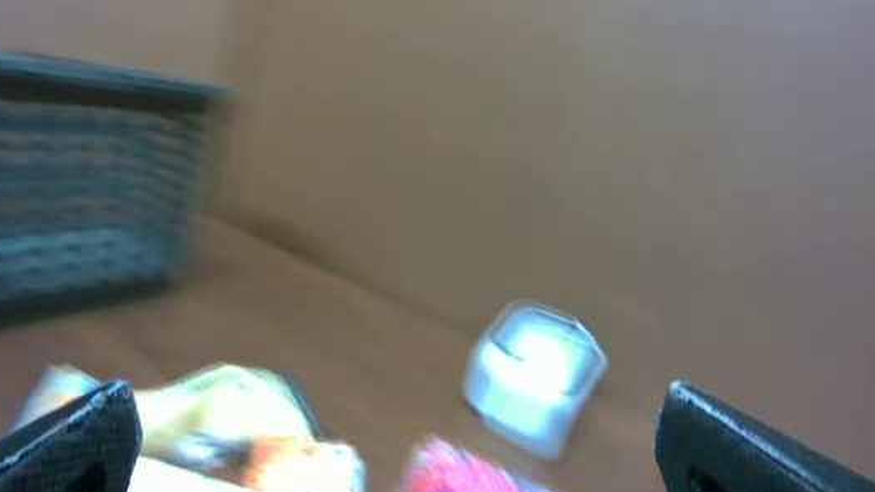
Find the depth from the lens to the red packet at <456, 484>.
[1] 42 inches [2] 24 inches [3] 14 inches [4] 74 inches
3
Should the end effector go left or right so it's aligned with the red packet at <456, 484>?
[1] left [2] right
2
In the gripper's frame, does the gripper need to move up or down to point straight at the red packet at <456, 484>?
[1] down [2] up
1
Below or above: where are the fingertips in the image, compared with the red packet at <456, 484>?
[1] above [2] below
1
